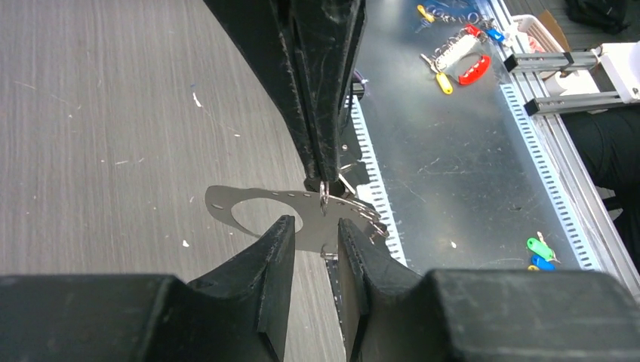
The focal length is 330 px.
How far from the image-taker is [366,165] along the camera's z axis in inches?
22.05

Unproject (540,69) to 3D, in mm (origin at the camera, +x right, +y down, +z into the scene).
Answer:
(505, -259, 737)

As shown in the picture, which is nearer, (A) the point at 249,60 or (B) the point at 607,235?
(A) the point at 249,60

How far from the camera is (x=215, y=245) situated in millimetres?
463

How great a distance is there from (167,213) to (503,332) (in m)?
0.492

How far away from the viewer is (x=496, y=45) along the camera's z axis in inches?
29.16

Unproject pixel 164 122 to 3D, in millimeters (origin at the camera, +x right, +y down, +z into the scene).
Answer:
(-242, -95, 507)

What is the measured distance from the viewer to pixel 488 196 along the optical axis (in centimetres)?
59.5

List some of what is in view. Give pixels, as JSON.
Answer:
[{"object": "flat ring", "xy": [256, 207]}]

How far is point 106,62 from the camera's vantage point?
0.518m

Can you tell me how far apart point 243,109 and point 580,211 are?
66.9 centimetres

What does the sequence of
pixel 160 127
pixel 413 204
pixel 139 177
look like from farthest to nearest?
pixel 413 204, pixel 160 127, pixel 139 177

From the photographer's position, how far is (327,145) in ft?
0.423

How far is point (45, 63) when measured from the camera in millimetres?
496

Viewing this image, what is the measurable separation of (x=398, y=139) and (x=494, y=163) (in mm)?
200

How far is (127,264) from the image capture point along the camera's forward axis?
0.429 metres

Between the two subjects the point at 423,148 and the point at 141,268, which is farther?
the point at 423,148

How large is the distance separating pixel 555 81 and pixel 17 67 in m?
1.020
